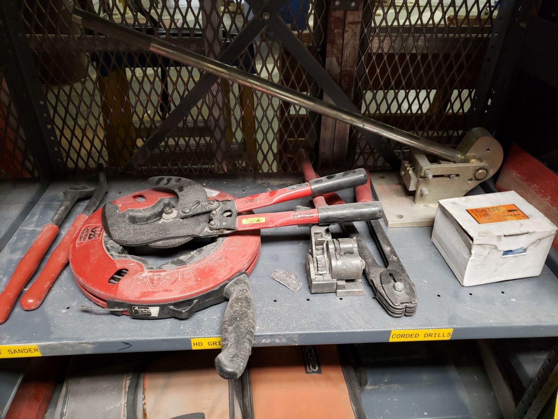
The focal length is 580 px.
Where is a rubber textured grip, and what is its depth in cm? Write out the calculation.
Location: (236, 329)
Edge pixels: (230, 379), (244, 272)
Size in pixels = √((244 − 230)² + (379 − 272)²) = 108 px
Physical size ≈ 14.0 cm
Distance from the camera = focal length × physical size ÷ size in pixels = 580 × 14.0 ÷ 108 = 75.2 cm
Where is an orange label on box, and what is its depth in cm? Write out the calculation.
Location: (496, 214)
Edge pixels: (467, 211), (528, 216)
Size in pixels = √((528 − 467)² + (216 − 211)²) = 61 px
Physical size ≈ 9.0 cm
Distance from the camera = focal length × physical size ÷ size in pixels = 580 × 9.0 ÷ 61 = 85.6 cm
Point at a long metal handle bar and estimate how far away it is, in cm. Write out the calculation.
Location: (259, 83)
Edge pixels: (75, 15), (460, 158)
Size in pixels = √((460 − 75)² + (158 − 15)²) = 411 px
Physical size ≈ 65.0 cm
Distance from the camera = focal length × physical size ÷ size in pixels = 580 × 65.0 ÷ 411 = 91.7 cm
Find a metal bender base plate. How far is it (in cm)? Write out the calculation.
Location: (400, 202)
Edge pixels: (370, 174), (431, 225)
Size in pixels = √((431 − 370)² + (225 − 174)²) = 80 px
Physical size ≈ 13.7 cm
Distance from the camera = focal length × physical size ÷ size in pixels = 580 × 13.7 ÷ 80 = 99.3 cm
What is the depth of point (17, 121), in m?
1.00
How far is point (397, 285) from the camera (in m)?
0.83
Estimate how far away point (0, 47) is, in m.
0.93
